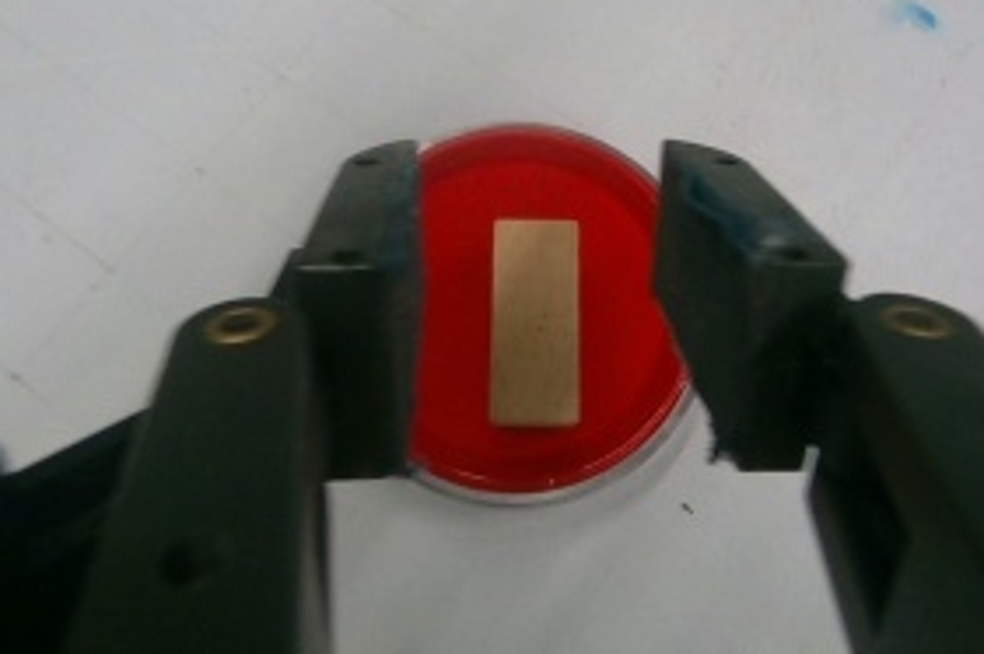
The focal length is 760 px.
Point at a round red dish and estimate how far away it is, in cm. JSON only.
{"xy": [502, 173], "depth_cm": 16.3}
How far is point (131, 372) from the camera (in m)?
0.17
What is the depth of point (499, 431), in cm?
14.7
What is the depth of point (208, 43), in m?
0.19
